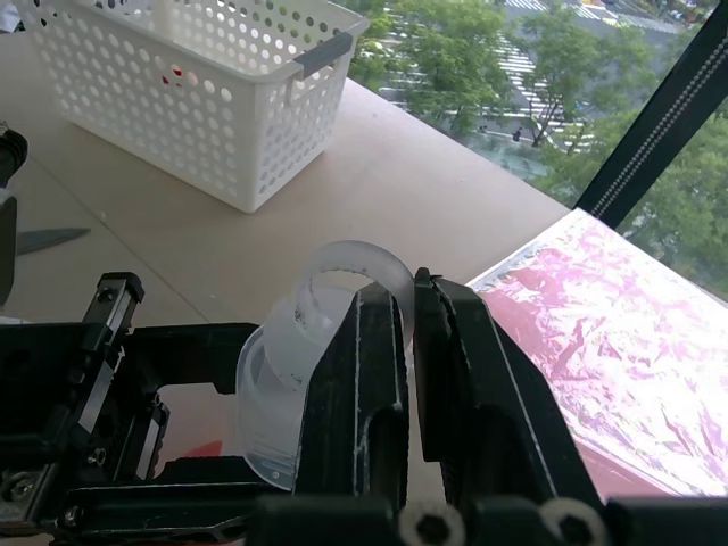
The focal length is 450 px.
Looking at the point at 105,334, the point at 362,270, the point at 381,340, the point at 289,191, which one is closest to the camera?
the point at 381,340

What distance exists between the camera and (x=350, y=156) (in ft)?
1.724

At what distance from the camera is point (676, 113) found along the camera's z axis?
0.656 metres

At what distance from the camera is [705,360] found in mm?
409

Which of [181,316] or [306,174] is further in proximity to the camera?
[306,174]

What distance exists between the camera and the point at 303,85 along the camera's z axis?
38.6 centimetres

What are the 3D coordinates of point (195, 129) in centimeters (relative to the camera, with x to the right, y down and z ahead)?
(-13.4, -12.0, 38.5)

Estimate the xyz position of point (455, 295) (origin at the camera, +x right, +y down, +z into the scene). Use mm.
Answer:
(19, 5, 82)

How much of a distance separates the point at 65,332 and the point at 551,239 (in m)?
0.468

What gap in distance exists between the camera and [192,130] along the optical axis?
388 millimetres

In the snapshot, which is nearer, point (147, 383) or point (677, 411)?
point (147, 383)

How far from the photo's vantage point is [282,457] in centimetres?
10.7

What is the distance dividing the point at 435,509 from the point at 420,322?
32 millimetres

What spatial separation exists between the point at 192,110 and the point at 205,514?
337 mm

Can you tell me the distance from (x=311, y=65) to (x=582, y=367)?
0.341 meters

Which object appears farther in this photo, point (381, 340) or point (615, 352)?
point (615, 352)

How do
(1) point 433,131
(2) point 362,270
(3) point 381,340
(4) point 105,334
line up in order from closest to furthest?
(3) point 381,340
(2) point 362,270
(4) point 105,334
(1) point 433,131

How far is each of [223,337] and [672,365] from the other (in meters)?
0.416

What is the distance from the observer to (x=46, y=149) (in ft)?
1.409

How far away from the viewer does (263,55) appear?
0.477 metres

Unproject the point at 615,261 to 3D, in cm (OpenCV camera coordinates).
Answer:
(29.0, -0.8, 48.1)

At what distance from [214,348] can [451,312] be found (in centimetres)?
11.0

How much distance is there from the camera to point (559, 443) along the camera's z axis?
6.0 cm
